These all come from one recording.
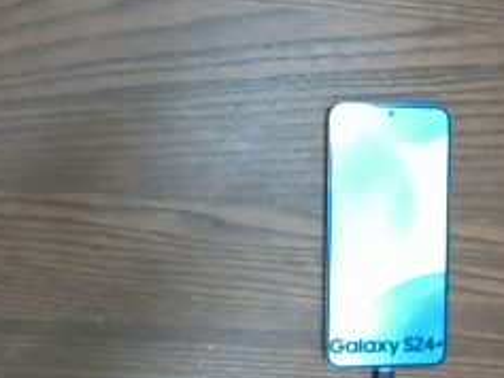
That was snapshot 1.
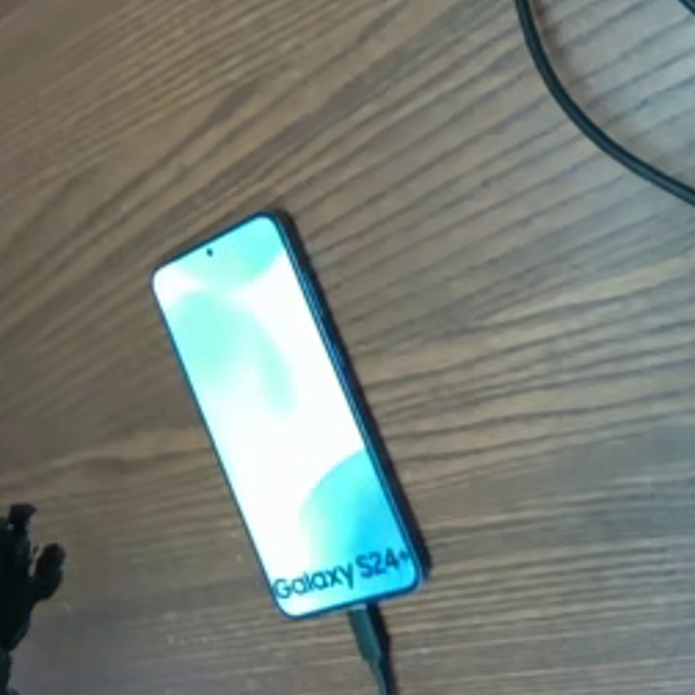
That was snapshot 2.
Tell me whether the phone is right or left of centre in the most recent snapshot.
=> left
